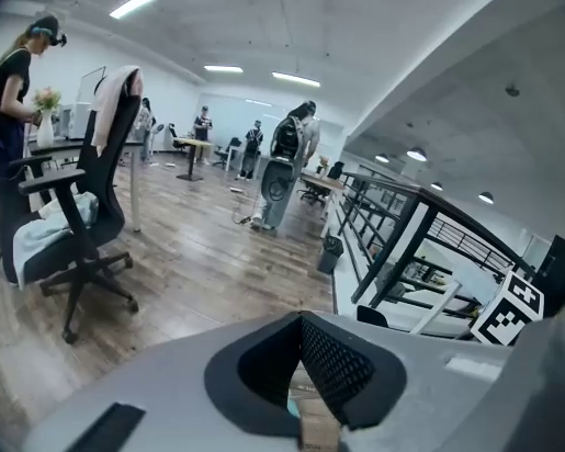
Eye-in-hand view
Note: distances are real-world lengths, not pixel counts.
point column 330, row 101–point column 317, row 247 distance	4.45 m
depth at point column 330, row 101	4.01 m
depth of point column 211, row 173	3.87 m
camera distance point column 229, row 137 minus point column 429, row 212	4.21 m
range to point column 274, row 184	1.73 m
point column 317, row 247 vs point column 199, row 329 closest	point column 199, row 329
